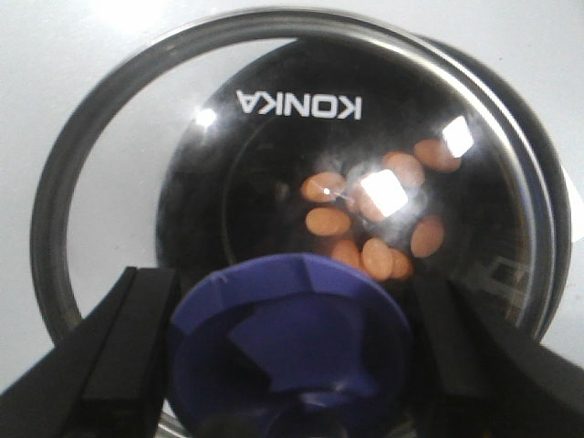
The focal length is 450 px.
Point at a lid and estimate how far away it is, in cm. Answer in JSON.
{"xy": [418, 148], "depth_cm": 18.0}
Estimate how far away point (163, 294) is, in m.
0.102
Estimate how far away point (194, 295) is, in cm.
9.7
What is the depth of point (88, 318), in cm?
9.2
